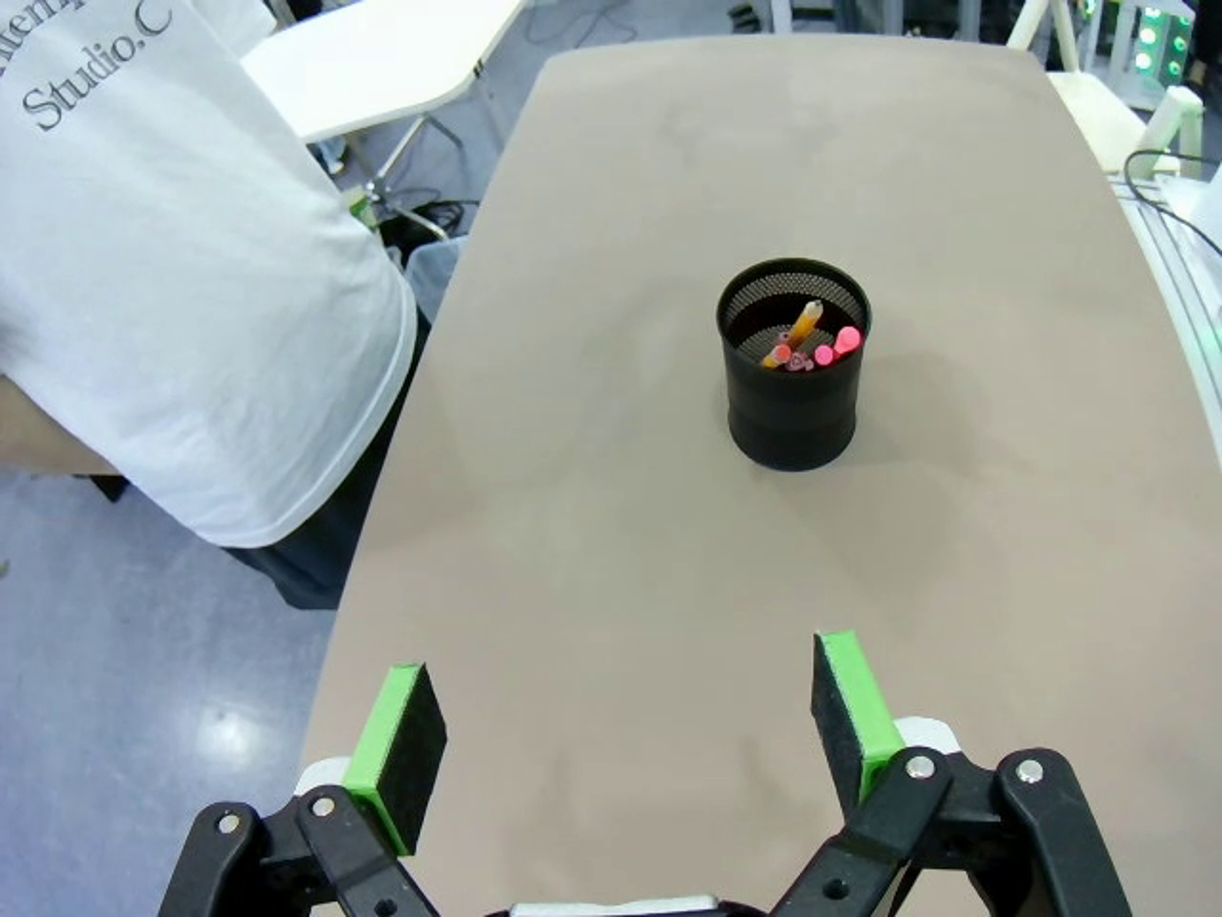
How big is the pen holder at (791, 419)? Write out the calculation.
Real size ≈ 12.5 cm
Opposite edges: (793, 258), (793, 469)
Apparent size = 469 − 258 = 211 px
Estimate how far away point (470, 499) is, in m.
0.46
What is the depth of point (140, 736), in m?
1.47
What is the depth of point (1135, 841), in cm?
26.0
